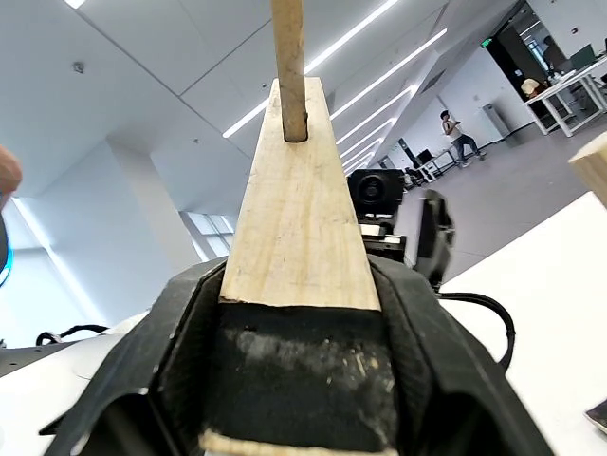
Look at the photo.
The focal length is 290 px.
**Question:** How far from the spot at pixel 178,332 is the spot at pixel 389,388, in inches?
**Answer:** 2 inches

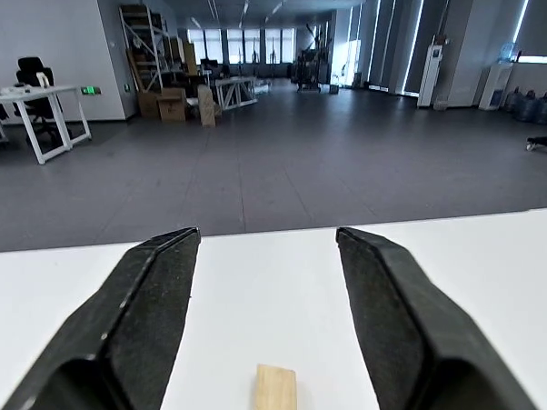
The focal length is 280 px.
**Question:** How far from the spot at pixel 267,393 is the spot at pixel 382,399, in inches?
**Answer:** 8 inches

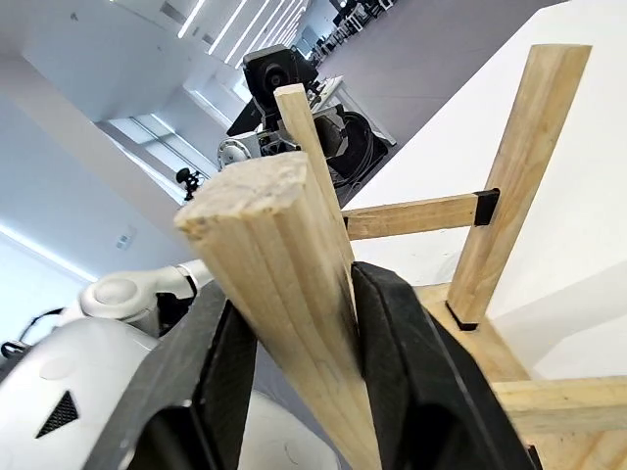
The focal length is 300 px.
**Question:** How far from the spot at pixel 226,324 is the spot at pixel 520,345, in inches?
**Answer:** 12 inches

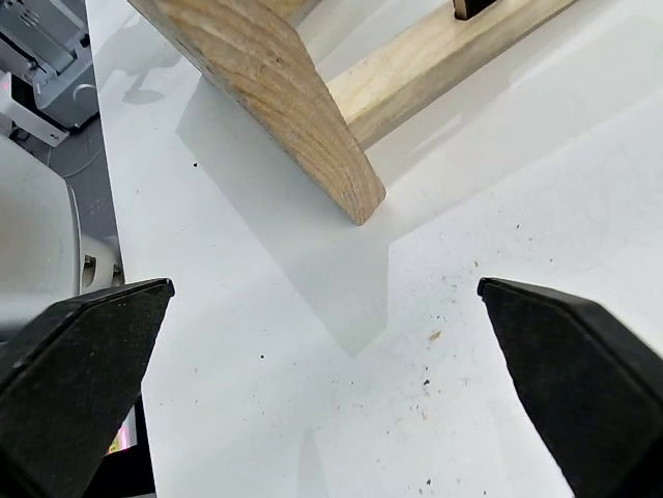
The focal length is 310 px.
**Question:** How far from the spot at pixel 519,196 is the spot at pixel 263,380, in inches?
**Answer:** 7 inches

